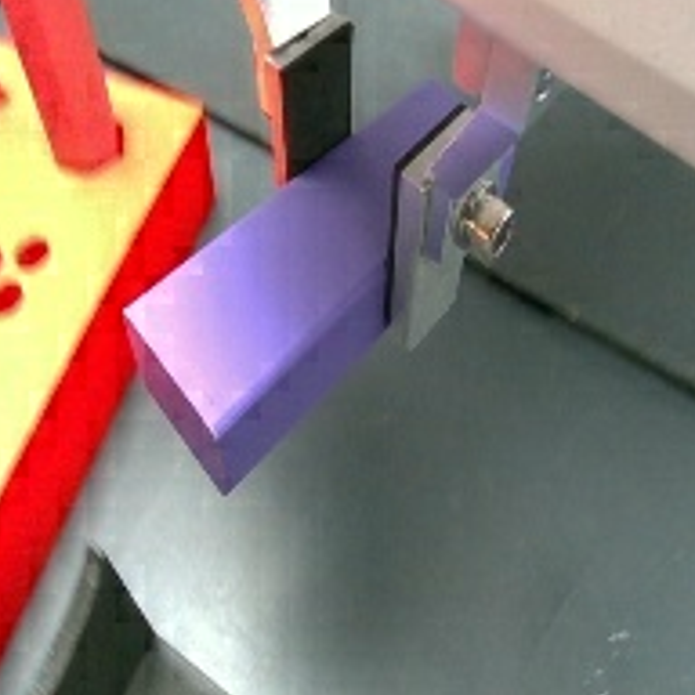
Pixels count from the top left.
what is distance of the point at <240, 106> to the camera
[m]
about 0.356 m
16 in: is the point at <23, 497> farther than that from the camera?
no
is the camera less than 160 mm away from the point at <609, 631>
no
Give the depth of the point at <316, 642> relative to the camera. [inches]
about 9.0 in
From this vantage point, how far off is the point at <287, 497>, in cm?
about 25.6 cm
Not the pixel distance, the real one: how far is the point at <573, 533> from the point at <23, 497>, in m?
about 0.232 m
